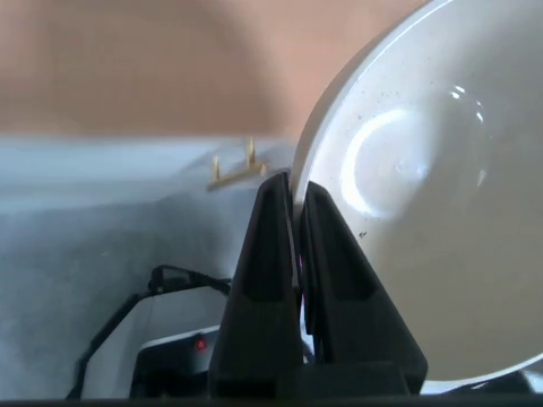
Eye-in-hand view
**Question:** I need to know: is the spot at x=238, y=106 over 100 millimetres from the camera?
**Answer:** yes

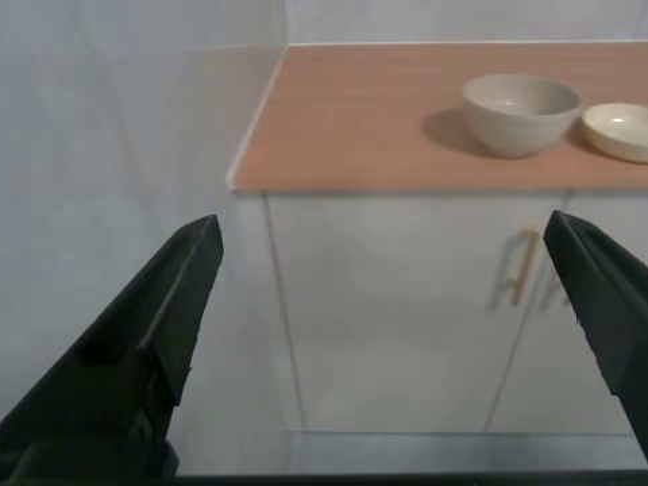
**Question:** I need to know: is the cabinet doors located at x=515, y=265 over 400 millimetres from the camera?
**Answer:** yes

